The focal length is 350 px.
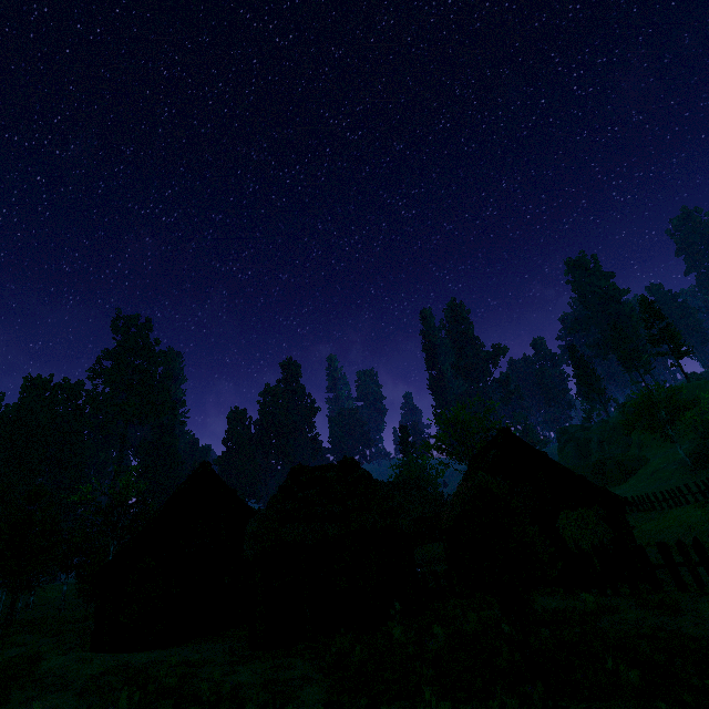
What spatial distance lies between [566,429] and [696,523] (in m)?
55.8

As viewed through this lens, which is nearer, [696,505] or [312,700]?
[312,700]

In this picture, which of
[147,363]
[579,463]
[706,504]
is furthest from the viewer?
[147,363]

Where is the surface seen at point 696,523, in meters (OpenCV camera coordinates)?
(22.22, 10.98, 23.05)

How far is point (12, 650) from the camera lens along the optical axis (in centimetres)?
1764

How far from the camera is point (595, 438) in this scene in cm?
6450

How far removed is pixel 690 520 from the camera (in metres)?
23.7

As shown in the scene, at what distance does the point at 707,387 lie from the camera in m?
51.7

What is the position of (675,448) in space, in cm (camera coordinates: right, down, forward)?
(4484, 1309, 4956)

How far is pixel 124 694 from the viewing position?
762 cm

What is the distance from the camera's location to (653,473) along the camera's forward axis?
149ft

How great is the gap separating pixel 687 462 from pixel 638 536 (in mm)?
20635

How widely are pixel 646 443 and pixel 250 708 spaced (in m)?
68.4

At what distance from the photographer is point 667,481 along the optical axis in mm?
40250

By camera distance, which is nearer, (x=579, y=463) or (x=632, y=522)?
(x=632, y=522)

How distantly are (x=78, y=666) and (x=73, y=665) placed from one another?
29 cm

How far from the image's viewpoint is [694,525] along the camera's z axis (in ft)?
75.1

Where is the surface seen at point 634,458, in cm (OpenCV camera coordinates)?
(4115, 1524, 5216)

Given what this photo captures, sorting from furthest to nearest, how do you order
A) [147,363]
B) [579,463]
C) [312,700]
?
[147,363] > [579,463] > [312,700]

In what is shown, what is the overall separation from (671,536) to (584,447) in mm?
49039

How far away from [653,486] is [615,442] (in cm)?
2288

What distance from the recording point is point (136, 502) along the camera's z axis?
4238 cm

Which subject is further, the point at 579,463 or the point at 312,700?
the point at 579,463
